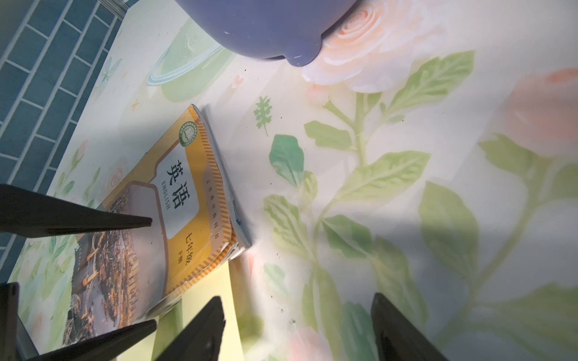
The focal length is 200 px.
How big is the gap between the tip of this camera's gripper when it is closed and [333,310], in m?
0.048

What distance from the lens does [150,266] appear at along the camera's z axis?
20.5 centimetres

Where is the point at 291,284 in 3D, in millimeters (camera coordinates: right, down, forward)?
(0, 66, 145)

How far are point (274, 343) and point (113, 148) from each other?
1.336ft

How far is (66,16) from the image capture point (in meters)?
0.513

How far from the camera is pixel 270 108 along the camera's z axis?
202 millimetres

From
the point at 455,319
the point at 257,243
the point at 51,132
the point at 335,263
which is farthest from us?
the point at 51,132

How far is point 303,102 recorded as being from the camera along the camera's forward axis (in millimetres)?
186

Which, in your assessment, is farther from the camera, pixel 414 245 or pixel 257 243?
pixel 257 243

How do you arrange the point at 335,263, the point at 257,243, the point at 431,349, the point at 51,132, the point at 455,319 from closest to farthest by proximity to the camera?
1. the point at 431,349
2. the point at 455,319
3. the point at 335,263
4. the point at 257,243
5. the point at 51,132

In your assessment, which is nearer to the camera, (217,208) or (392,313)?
(392,313)

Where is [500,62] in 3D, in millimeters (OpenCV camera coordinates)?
(128, -71, 124)

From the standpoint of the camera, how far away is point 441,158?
4.90 inches

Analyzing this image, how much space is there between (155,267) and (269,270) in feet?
0.419

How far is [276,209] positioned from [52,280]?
1.438ft

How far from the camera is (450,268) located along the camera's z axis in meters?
0.109

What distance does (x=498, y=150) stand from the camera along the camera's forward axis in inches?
4.44

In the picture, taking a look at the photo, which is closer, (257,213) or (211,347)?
(211,347)

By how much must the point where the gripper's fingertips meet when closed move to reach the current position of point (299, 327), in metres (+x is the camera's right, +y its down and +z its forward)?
(0.004, 0.038, 0.040)

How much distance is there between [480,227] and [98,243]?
0.390 m

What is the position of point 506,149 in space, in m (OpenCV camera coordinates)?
(0.118, -0.019, 0.111)

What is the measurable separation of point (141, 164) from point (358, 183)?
28.0cm

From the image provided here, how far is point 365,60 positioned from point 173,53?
0.342 meters

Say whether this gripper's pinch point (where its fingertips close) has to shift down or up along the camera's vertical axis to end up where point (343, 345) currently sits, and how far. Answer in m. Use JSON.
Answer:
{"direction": "down", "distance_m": 0.038}

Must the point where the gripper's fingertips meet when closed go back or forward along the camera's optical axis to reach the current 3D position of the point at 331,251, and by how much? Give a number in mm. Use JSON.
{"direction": "forward", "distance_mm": 44}

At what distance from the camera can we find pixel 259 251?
165 millimetres

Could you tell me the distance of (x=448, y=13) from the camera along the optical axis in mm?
147
